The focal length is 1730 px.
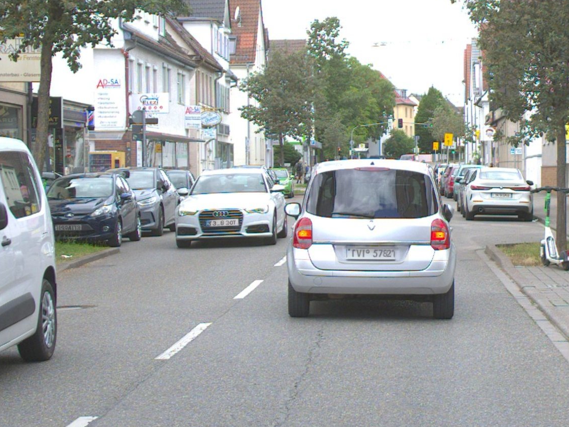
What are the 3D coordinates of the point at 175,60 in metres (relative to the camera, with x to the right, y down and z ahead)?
(-4.31, -6.03, 68.71)

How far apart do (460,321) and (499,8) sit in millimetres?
12079

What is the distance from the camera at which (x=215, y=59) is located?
262 feet

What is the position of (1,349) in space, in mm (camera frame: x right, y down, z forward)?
(-1926, 921, 11920)

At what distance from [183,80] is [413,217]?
182ft

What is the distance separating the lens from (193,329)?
53.7ft

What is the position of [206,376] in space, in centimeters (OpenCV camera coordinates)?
(-57, 117, 1260)

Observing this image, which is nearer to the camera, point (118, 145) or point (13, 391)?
point (13, 391)

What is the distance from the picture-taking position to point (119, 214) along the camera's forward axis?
3340 centimetres

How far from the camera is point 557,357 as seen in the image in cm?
1404

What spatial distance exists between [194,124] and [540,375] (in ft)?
200

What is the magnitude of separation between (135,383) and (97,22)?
17.1 metres

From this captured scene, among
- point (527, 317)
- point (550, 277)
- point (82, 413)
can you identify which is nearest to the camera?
point (82, 413)

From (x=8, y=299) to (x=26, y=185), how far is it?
1216 millimetres

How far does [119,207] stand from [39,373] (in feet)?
67.2

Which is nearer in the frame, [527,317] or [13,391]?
[13,391]

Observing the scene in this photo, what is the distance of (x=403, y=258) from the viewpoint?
1623 cm

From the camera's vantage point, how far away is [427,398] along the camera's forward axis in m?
11.6

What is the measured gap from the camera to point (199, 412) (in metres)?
10.8

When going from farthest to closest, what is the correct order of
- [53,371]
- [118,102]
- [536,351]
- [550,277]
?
1. [118,102]
2. [550,277]
3. [536,351]
4. [53,371]

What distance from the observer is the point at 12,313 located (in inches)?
479

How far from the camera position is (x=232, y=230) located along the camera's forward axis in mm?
32448

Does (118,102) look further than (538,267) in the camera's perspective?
Yes
